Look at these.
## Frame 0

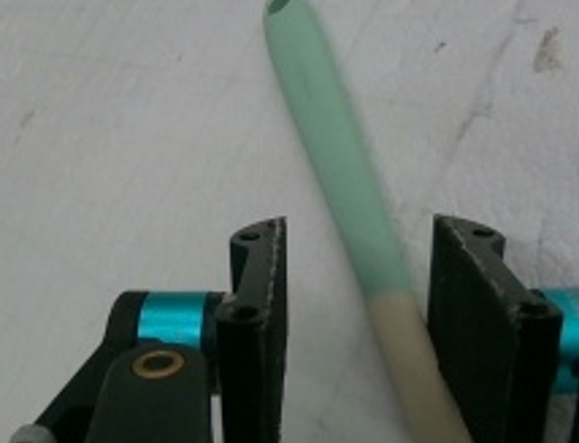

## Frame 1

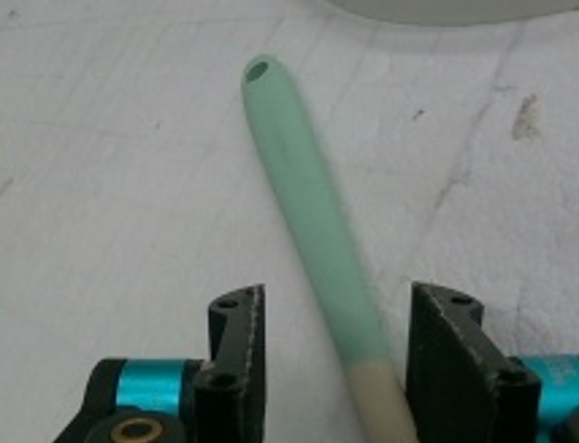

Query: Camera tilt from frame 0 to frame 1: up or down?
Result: up
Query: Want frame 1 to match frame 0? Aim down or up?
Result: down
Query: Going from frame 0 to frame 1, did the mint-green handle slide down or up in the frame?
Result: down
